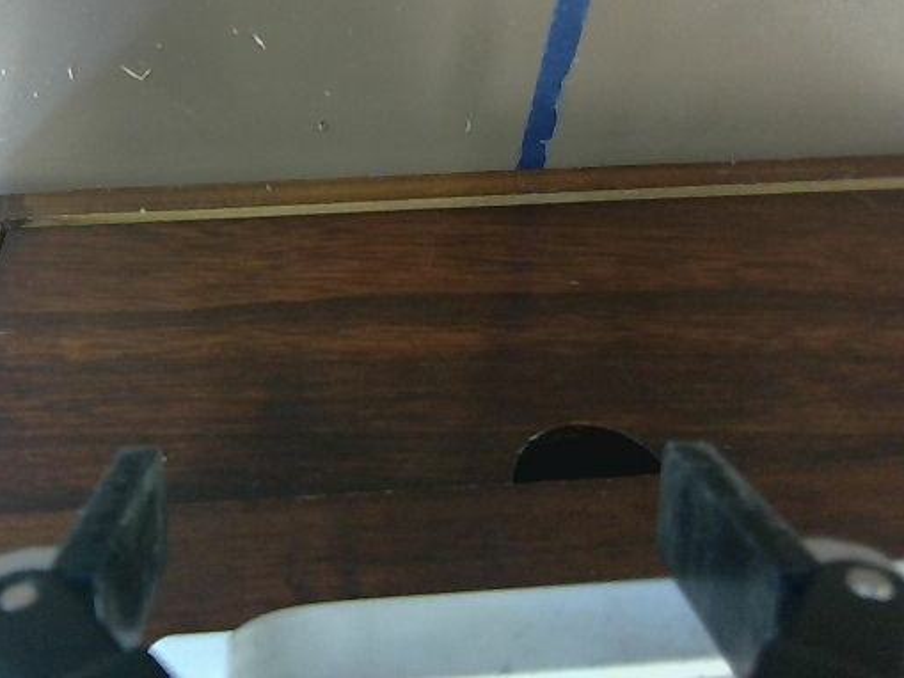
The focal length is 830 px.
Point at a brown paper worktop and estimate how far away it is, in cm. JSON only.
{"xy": [302, 2], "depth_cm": 22.9}
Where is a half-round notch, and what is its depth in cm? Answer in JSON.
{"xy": [586, 453], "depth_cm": 20.6}
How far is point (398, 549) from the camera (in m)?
0.178
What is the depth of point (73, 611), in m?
0.095
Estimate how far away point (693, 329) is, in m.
0.233
